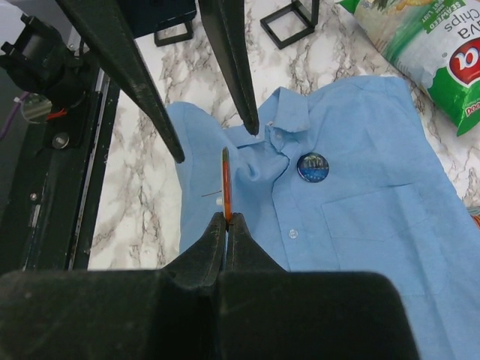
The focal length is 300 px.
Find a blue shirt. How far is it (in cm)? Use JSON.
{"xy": [387, 214], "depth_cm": 35.9}
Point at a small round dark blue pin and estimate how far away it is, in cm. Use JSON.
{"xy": [312, 165], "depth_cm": 40.5}
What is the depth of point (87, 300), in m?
0.032
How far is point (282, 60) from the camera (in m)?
0.490
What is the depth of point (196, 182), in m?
0.365
